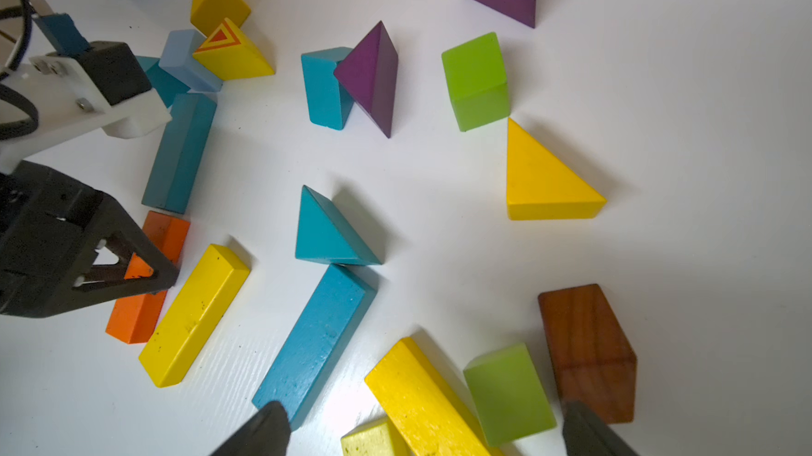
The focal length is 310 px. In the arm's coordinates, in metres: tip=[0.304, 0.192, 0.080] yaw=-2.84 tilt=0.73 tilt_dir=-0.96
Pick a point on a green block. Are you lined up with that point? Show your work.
Green block: pixel (508, 395)
Going straight down, the gripper lands at: (456, 381)
Offset right in the image ≈ 0.026 m
Offset up in the image ≈ 0.000 m
Image right, in the arm's axes = (cos(yaw), sin(yaw)) = (cos(-2.84), sin(-2.84)) = (-0.955, -0.297)
Image up, in the arm's axes = (-sin(yaw), cos(yaw)) = (0.297, -0.955)
Move = offset right × image right + offset up × image up = 0.026 × (-0.955, -0.297) + 0.000 × (0.297, -0.955) = (-0.025, -0.008) m
Target = tip + move = (0.304, 0.192) + (-0.025, -0.008) = (0.279, 0.184) m
Length of the move = √((-0.025)² + (-0.008)²) = 0.026 m
Lined up (within 0.02 m)? 0.026 ≥ 0.02, so no
